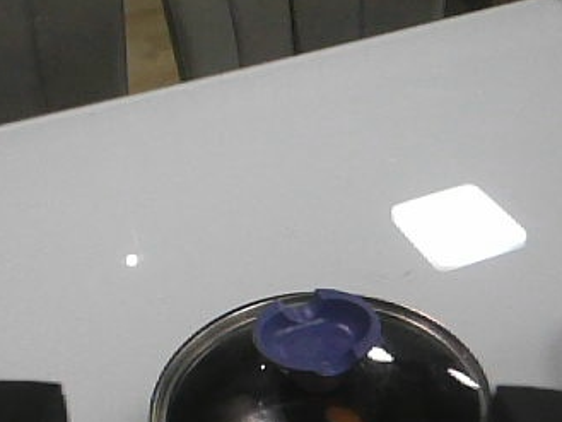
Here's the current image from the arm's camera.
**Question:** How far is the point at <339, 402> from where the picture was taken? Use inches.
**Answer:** about 17.2 in

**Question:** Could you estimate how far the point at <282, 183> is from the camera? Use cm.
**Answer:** about 75.5 cm

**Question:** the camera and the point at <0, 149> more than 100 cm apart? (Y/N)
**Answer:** N

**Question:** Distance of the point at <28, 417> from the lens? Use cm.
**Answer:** about 9.9 cm

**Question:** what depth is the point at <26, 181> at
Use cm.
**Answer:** about 77.4 cm

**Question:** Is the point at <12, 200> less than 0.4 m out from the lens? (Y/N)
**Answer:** N

